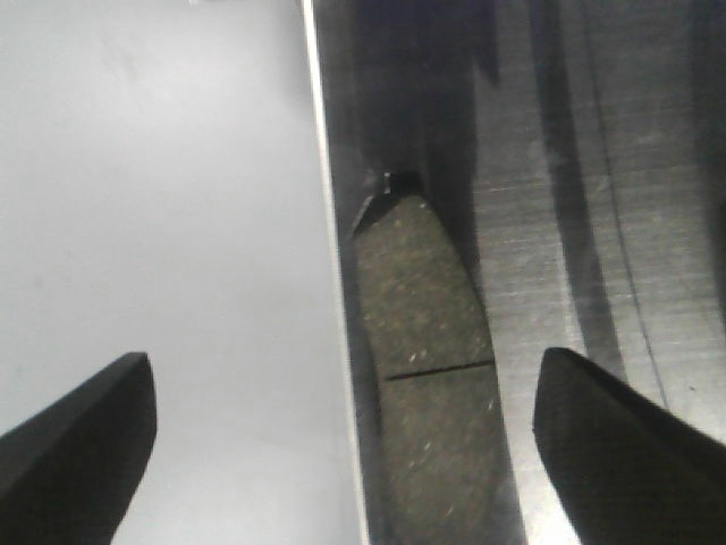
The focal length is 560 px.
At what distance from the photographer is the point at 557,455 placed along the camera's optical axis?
0.107 m

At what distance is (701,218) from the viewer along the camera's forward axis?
0.543ft

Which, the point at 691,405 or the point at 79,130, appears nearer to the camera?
the point at 691,405

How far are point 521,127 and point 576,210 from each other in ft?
0.099

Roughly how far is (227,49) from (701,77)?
827 mm

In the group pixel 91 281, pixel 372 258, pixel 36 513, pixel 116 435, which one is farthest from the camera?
pixel 91 281

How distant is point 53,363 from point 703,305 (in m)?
0.898

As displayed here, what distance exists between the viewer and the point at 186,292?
912mm

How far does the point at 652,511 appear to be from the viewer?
8.0 centimetres

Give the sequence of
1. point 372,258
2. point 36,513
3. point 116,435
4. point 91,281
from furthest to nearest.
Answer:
point 91,281
point 372,258
point 116,435
point 36,513

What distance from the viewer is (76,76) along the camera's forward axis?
0.905m

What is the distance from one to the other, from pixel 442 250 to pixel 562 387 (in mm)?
66

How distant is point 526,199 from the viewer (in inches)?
6.70

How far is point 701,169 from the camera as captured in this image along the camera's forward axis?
16.7 centimetres

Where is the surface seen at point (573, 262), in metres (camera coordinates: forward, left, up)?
(0.171, -0.068, -0.005)

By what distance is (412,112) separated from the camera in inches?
6.76

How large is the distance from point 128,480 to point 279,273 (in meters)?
0.830

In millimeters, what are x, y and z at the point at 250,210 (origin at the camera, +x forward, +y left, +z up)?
(934, 168, 61)

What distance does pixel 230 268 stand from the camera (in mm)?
926

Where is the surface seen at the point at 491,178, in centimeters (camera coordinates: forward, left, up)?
(17.1, -4.3, 2.1)

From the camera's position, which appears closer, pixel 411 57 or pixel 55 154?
pixel 411 57

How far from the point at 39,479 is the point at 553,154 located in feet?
0.496

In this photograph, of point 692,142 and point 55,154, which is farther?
point 55,154
